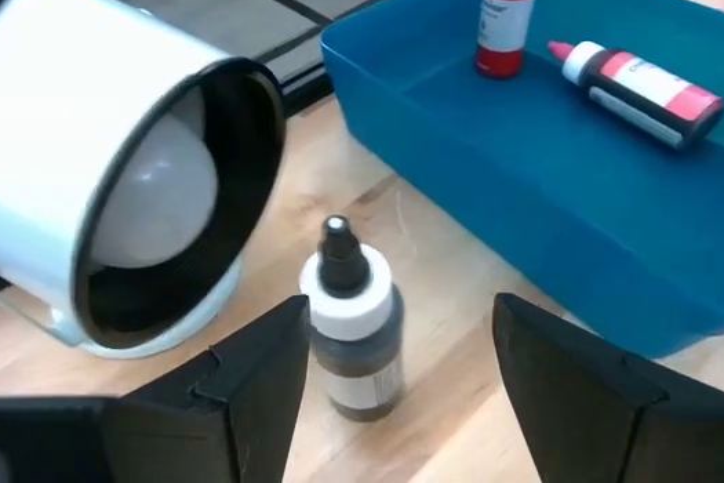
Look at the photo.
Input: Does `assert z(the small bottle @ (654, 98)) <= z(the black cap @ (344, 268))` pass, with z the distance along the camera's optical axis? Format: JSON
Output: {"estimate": "no"}
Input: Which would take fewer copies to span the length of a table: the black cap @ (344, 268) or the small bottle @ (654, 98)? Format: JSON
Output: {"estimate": "the small bottle"}
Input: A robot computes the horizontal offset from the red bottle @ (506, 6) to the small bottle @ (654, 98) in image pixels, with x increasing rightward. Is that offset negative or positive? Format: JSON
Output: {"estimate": "positive"}
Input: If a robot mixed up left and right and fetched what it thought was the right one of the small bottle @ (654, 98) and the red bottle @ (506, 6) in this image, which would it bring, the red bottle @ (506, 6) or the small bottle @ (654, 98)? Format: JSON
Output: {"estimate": "the red bottle"}
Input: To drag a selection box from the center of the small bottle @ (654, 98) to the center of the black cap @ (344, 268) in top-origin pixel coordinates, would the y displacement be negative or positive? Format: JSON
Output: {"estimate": "positive"}
